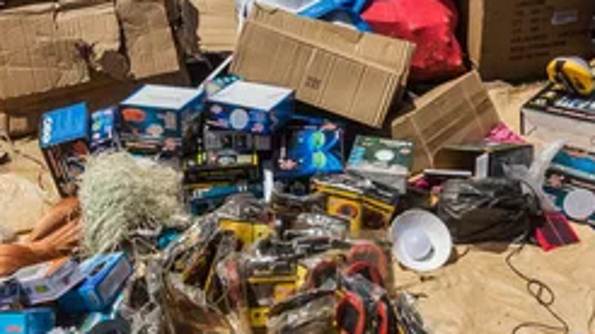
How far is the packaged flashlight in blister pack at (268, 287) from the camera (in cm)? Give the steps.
Edges: (257, 251), (257, 333)
True span ~ 29.9 cm
Span in pixels = 333 - 251 = 82 px
Focal length ~ 1100 px
Depth = focal length * true span / span in pixels = 1100 * 29.9 / 82 = 401.1 cm
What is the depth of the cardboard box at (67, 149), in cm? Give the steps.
Edges: (64, 106), (63, 196)
True span ~ 39.8 cm
Span in pixels = sqrt((64 - 63)**2 + (196 - 106)**2) = 90 px
Depth = focal length * true span / span in pixels = 1100 * 39.8 / 90 = 486.4 cm
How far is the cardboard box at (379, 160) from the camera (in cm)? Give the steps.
Edges: (349, 152), (411, 173)
True span ~ 27.4 cm
Span in pixels = sqrt((411 - 349)**2 + (173 - 152)**2) = 65 px
Depth = focal length * true span / span in pixels = 1100 * 27.4 / 65 = 463.7 cm
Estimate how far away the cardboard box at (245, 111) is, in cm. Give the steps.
Edges: (207, 101), (291, 115)
True span ~ 36.0 cm
Span in pixels = sqrt((291 - 207)**2 + (115 - 101)**2) = 85 px
Depth = focal length * true span / span in pixels = 1100 * 36.0 / 85 = 465.9 cm
